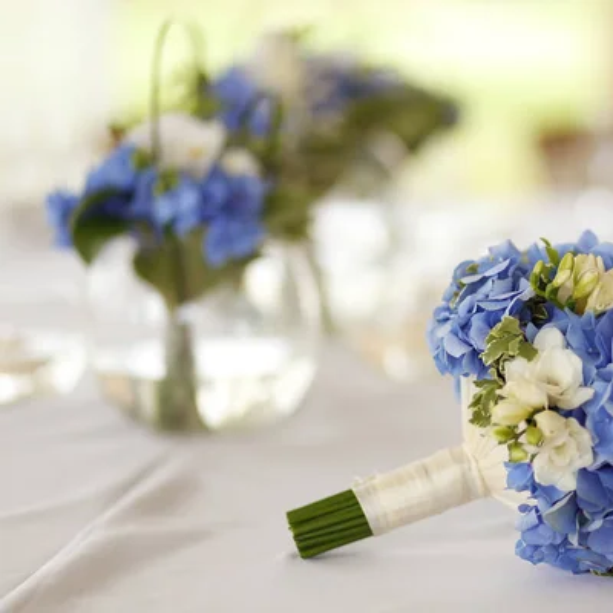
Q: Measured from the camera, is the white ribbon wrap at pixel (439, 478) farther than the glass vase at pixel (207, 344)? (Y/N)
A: N
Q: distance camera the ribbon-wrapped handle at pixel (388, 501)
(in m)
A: 1.121 m
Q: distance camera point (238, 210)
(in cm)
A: 139.1 cm
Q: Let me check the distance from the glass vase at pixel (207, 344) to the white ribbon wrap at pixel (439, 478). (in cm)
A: 35.0 cm
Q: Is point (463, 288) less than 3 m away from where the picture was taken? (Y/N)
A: Y
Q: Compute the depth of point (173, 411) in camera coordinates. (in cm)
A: 140.0 cm
